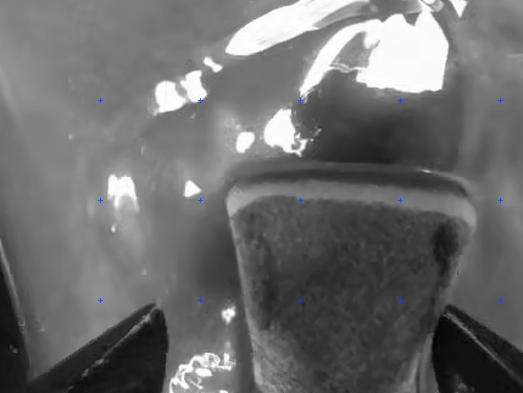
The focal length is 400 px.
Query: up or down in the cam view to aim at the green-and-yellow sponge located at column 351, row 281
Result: up
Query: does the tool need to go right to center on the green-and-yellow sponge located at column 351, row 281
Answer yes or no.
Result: yes
